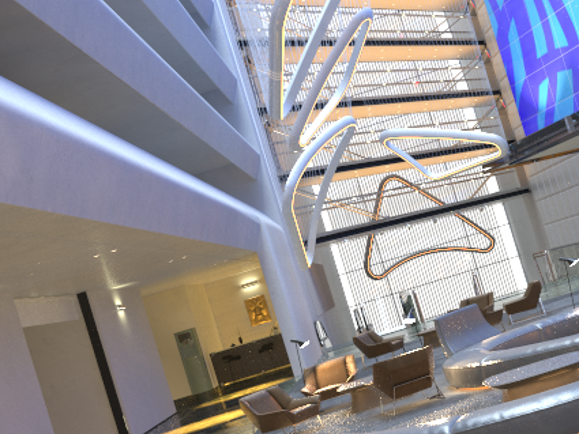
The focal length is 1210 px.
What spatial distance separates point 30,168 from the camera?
1162 cm

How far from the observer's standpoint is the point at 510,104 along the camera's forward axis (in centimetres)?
5866

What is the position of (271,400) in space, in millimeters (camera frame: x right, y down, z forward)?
(-254, 2698, 17685)

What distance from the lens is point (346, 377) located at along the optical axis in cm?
1991

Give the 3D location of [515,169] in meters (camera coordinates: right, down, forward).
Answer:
(11.18, -2.36, 59.13)

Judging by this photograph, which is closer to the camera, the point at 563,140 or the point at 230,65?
the point at 563,140

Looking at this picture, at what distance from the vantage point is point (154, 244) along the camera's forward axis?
20.1 m

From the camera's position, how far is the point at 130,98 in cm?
2461

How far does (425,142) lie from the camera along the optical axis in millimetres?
53182

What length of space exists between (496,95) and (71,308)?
37.8 metres

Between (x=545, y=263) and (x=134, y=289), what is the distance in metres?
34.8

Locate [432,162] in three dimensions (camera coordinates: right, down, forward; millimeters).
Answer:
(6672, -2535, 56016)

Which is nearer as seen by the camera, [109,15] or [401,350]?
[109,15]

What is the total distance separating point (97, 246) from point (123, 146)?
1564 mm

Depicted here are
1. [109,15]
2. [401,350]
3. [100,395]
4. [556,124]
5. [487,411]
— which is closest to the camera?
[487,411]

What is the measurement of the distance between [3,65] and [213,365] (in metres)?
20.9

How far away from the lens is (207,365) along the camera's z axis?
39.0 metres

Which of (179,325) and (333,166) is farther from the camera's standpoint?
(179,325)

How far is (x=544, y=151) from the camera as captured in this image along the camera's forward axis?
3949 centimetres

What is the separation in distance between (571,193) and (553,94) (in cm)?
1532

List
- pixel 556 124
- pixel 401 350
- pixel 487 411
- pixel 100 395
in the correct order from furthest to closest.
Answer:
pixel 556 124, pixel 401 350, pixel 100 395, pixel 487 411

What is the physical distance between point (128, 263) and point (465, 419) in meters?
12.9

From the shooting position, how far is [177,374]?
39070 mm
